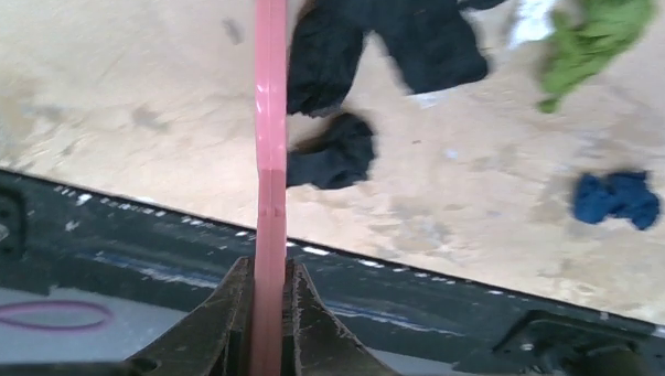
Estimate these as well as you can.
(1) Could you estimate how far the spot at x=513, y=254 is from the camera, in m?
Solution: 0.374 metres
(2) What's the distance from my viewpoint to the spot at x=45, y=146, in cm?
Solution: 28.1 centimetres
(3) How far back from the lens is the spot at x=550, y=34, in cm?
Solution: 24.7 centimetres
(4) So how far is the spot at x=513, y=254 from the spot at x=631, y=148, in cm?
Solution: 11.2 centimetres
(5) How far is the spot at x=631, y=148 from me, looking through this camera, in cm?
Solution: 30.6 centimetres
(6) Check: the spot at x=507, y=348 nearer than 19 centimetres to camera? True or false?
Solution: false
